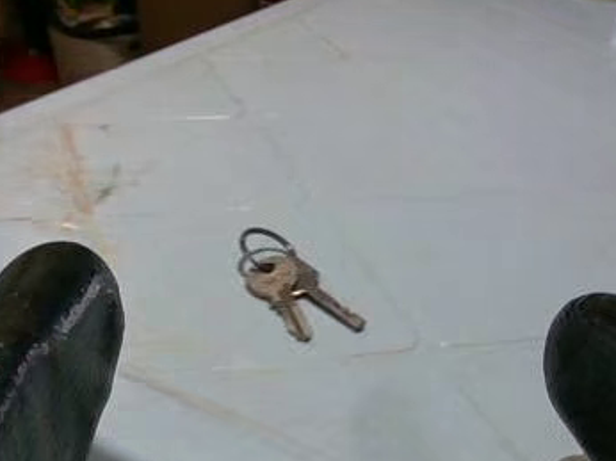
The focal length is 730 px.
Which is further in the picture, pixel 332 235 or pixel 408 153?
pixel 408 153

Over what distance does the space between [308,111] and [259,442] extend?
0.281 metres

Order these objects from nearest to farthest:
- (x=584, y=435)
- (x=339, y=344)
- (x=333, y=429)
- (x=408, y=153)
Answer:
(x=584, y=435) → (x=333, y=429) → (x=339, y=344) → (x=408, y=153)

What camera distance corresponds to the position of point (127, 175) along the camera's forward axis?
38.3cm

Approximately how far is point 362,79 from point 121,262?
27.8cm

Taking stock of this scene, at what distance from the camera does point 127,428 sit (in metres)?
0.235

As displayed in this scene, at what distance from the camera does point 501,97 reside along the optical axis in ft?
1.702

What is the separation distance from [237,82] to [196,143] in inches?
4.06

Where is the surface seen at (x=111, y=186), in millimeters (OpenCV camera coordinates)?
(-101, -23, 373)

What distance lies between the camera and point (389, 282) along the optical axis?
1.020 ft

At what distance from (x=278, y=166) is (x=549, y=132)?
0.184 m

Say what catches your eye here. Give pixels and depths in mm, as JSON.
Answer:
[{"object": "silver keys", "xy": [289, 278], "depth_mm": 298}]

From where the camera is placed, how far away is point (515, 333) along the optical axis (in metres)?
0.286

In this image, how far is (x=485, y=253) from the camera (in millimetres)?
336

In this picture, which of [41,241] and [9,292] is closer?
[9,292]

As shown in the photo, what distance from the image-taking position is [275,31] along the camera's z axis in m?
0.628

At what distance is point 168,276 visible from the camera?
0.305 meters

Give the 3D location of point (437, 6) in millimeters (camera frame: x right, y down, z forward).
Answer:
(139, -244, 809)
